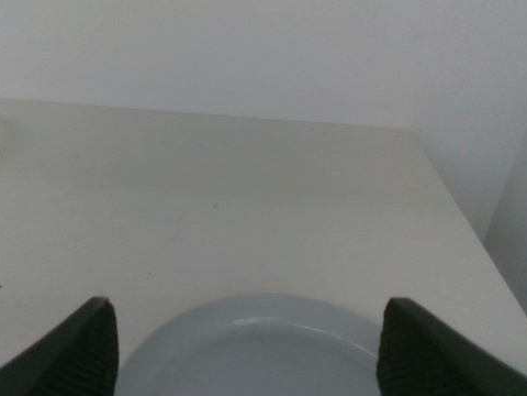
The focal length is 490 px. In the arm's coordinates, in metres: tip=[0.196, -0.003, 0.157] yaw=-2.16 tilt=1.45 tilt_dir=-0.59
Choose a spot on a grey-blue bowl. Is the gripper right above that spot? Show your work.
Grey-blue bowl: at (258, 352)
Spot straight below the gripper: below the image
Offset right in the image ≈ 0.016 m
Offset up in the image ≈ 0.135 m
Image right, in the arm's axes = (cos(yaw), sin(yaw)) = (cos(-2.16), sin(-2.16)) = (-0.556, -0.831)
Image up, in the arm's axes = (-sin(yaw), cos(yaw)) = (0.831, -0.556)
Move = offset right · image right + offset up · image up = 0.016 · (-0.556, -0.831) + 0.135 · (0.831, -0.556) = (0.103, -0.088) m
Goal = tip + move = (0.196, -0.003) + (0.103, -0.088) = (0.299, -0.091) m
Length of the move = √(0.103² + (-0.088)²) = 0.135 m
Lined up (within 0.02 m)? 0.135 ≥ 0.02, so no
